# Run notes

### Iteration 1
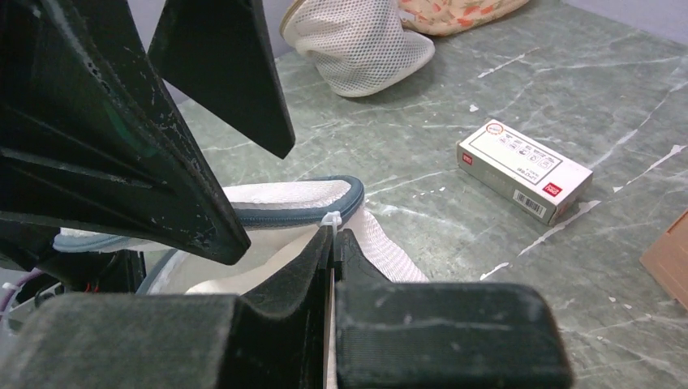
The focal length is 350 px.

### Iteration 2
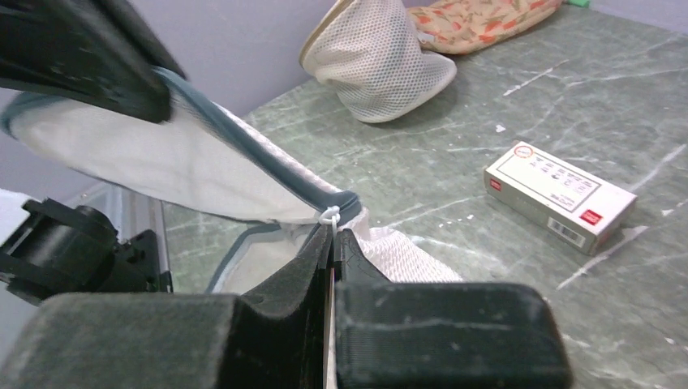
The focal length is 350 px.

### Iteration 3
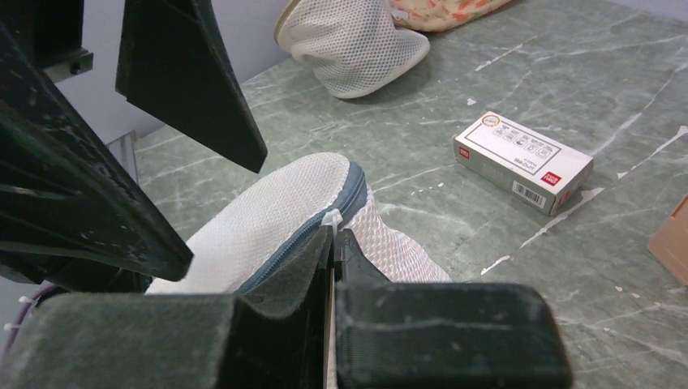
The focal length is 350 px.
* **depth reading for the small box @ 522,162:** 32.2 cm.
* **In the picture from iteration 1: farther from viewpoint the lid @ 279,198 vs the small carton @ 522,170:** The small carton.
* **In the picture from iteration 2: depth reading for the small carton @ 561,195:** 30.8 cm.
